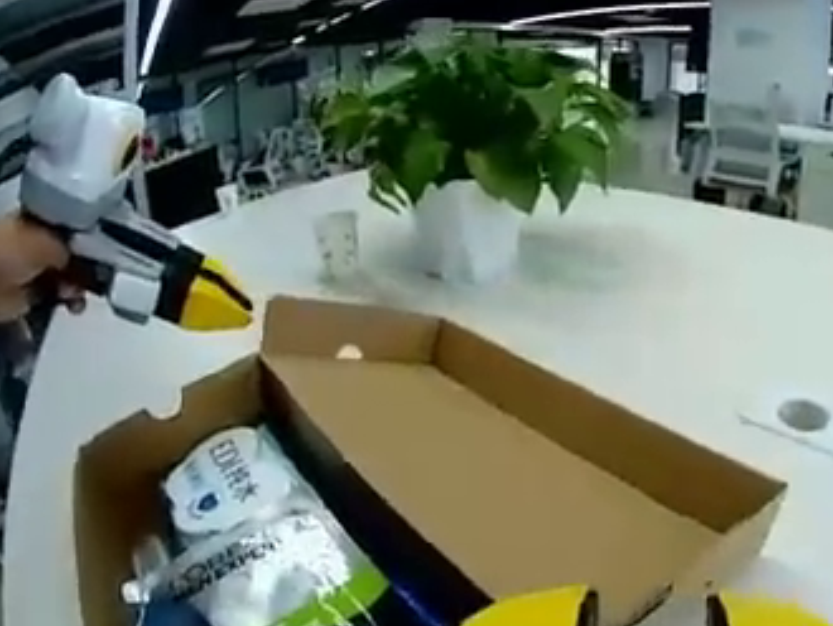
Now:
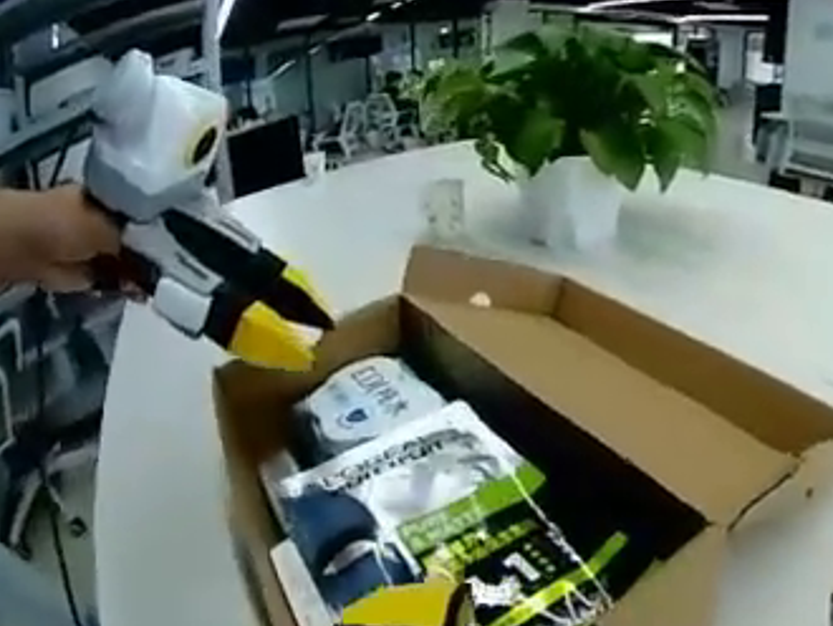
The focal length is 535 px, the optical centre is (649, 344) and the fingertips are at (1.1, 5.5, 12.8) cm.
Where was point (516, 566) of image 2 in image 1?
out of view
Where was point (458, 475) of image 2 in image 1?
[297, 580]
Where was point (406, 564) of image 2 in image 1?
out of view
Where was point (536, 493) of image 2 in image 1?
[375, 605]
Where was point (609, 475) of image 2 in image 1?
[449, 587]
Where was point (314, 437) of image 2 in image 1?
[172, 525]
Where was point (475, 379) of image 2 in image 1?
[327, 459]
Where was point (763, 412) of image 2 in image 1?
[660, 469]
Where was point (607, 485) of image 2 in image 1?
[450, 597]
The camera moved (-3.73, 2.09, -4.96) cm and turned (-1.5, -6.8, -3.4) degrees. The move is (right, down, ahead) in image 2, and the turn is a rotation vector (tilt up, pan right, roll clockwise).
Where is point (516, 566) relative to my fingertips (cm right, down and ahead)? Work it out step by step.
Match in image 1: out of view, so can't triangulate
Estimated depth ≈ 19.3 cm
Right of the camera ≈ -5.2 cm
Down from the camera ≈ 8.8 cm
Offset = (right, down, depth) − fingertips = (-5.2, 8.8, 19.3) − (1.1, 5.5, 12.8) = (-6.3, 3.3, 6.5) cm
Between the fingers? no
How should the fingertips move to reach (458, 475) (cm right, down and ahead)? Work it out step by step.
Match in image 1: (297, 580)
Lens distortion: too large to triangulate
Estimated depth ≈ 23.5 cm
Right of the camera ≈ -9.0 cm
Down from the camera ≈ 6.2 cm
Offset = (right, down, depth) − fingertips = (-9.0, 6.2, 23.5) − (1.1, 5.5, 12.8) = (-10.1, 0.7, 10.7) cm
Between the fingers? no
